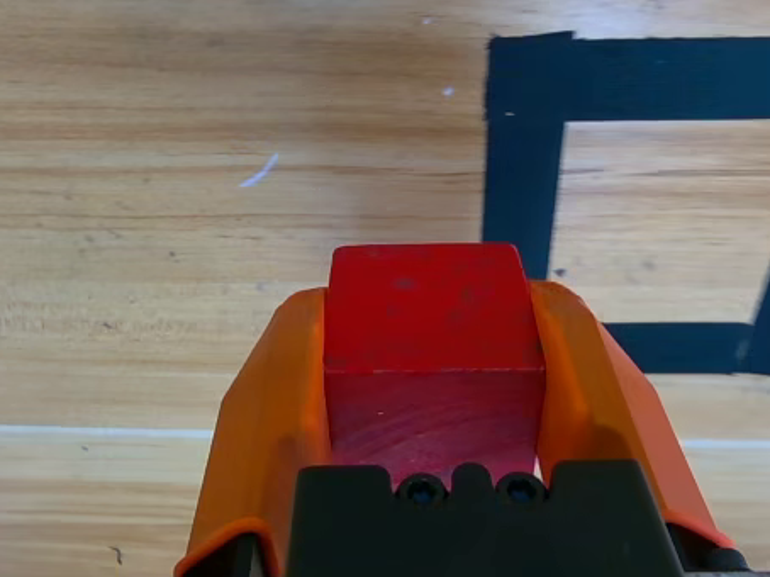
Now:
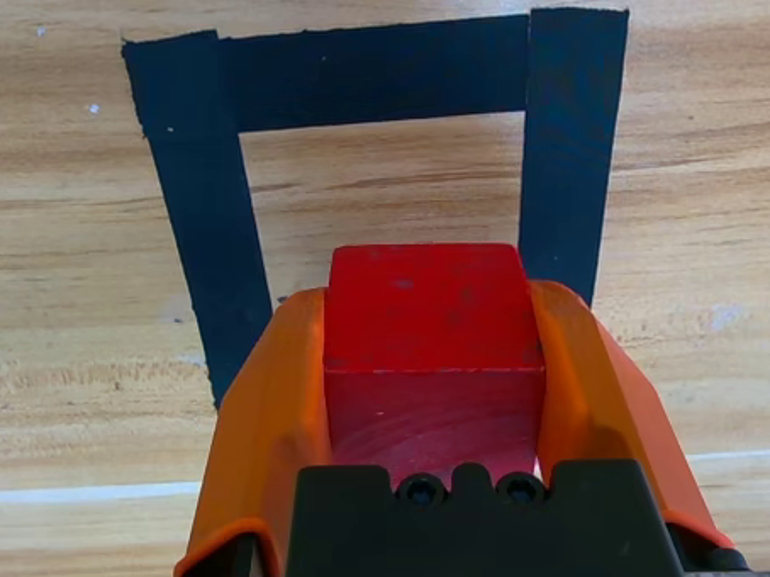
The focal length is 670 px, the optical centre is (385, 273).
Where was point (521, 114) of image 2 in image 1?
out of view
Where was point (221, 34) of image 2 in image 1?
[576, 35]
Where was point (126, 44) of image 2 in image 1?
[493, 38]
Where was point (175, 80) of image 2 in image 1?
[526, 72]
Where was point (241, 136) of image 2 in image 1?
[568, 124]
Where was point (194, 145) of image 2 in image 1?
[525, 129]
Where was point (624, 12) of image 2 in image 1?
out of view
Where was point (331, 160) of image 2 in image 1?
[640, 151]
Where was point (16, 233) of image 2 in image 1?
[343, 196]
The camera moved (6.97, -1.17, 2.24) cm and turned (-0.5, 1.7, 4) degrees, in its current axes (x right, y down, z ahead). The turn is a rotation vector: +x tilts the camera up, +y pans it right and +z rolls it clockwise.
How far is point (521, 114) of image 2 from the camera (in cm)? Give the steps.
In image 1: out of view, so can't triangulate
Depth: about 14.4 cm
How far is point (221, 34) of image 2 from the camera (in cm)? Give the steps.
In image 1: (576, 35)
Lens distortion: small
Corrected for the turn = (576, 35) rotated by (0.5, -1.7, -4) degrees = (538, 18)
Parallax in x = 538 - 221 = 317 px
Pixels from centre = 538 - 385 = 153 px
Depth = (focal length * move right - pixels from centre * move ahead) / parallax = (670 * 6.97 - 153 * 2.24) / 317 = (4669.9 - 342.72) / 317 = 4327.18 / 317 = 13.7 cm
